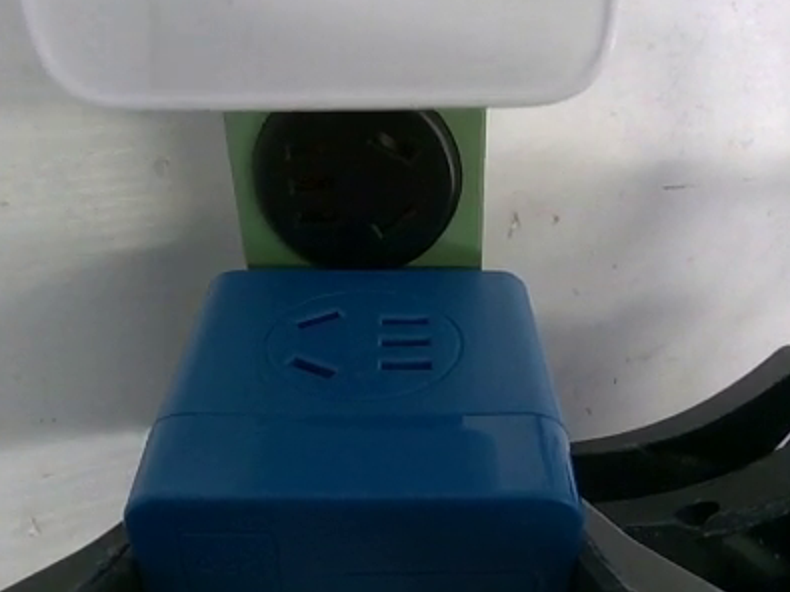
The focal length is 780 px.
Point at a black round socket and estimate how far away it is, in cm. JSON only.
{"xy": [355, 187], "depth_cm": 13.6}
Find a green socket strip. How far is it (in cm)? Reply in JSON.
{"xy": [457, 251], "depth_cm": 14.6}
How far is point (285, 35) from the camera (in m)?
0.092
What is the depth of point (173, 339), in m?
0.182
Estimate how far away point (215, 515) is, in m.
0.095
